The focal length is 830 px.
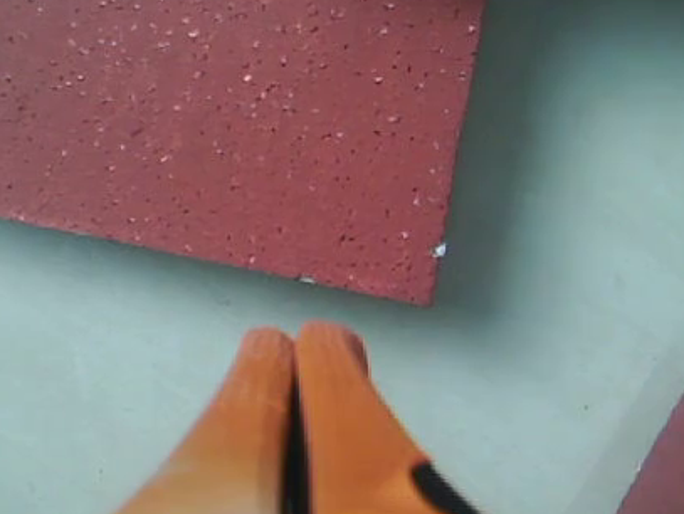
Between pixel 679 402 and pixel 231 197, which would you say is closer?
pixel 231 197

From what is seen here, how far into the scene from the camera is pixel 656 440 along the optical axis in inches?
11.75

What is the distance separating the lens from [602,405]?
30.2cm

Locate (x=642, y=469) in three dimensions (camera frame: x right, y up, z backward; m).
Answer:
(0.101, -0.071, -0.297)

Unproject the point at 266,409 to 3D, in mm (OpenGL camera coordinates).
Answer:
(-8, -16, -93)

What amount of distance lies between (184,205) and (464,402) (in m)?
0.123

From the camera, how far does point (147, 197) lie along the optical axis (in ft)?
0.879

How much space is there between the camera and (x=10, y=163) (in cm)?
27.2

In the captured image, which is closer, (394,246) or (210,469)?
(210,469)

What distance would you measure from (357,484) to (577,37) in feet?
0.858

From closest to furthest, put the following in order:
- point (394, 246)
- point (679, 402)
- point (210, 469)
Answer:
point (210, 469), point (394, 246), point (679, 402)

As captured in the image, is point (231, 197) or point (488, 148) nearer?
point (231, 197)

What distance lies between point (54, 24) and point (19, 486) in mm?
174

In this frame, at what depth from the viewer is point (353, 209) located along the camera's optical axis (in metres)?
0.263

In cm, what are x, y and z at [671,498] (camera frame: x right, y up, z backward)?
(9.8, -7.1, -26.3)

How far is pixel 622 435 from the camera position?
0.989ft

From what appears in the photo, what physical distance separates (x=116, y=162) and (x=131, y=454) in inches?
4.53

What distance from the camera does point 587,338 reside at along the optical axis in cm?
30.3

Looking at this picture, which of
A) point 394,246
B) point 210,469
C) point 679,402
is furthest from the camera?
point 679,402

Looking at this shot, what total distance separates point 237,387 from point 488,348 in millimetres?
219

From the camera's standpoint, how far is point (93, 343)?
31.9 cm

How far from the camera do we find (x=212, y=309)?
0.315 meters

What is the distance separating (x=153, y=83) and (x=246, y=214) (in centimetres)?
5.4
